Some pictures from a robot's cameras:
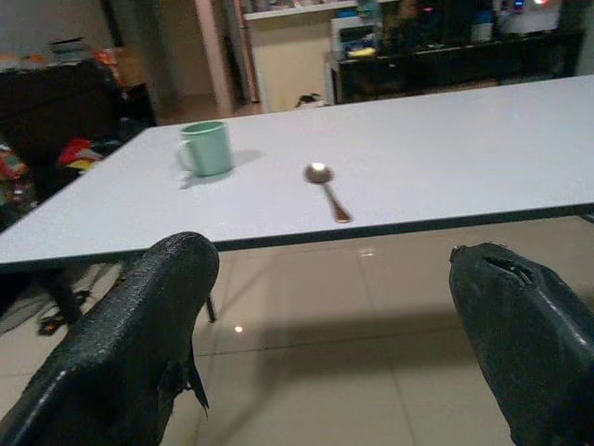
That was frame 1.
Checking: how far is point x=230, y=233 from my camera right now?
About 45.4 centimetres
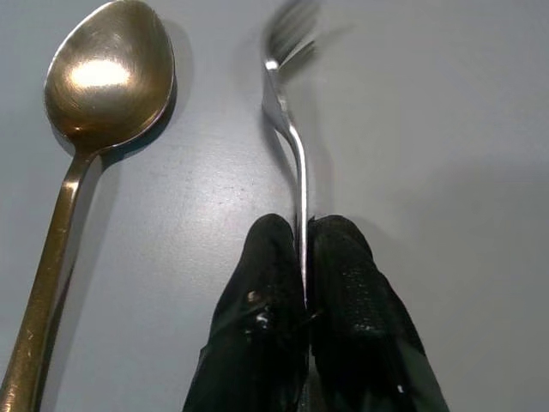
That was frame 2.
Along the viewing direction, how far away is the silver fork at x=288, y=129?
About 10.4 centimetres
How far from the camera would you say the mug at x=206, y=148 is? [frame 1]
About 58.1 centimetres
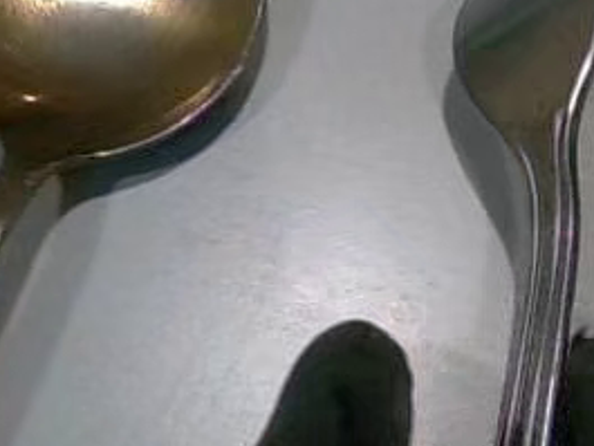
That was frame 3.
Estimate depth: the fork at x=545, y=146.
About 10.5 centimetres
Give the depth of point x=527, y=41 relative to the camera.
About 11.0 centimetres
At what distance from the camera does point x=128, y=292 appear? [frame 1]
About 6.9 centimetres
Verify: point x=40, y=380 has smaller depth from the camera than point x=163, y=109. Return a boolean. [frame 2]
True
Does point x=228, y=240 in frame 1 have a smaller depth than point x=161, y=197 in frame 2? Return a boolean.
False
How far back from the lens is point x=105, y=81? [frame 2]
About 11.8 centimetres
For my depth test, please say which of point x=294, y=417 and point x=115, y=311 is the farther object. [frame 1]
Point x=294, y=417
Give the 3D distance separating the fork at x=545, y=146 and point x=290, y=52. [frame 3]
About 3.8 centimetres
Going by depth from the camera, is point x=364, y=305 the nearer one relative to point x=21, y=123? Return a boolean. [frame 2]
True
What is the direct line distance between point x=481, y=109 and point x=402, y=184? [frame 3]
About 1.4 centimetres
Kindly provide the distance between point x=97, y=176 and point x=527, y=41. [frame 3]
About 5.7 centimetres
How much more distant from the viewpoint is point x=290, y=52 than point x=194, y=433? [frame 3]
About 2.7 centimetres
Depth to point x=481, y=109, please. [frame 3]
About 11.0 centimetres
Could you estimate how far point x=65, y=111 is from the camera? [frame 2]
About 11.4 centimetres
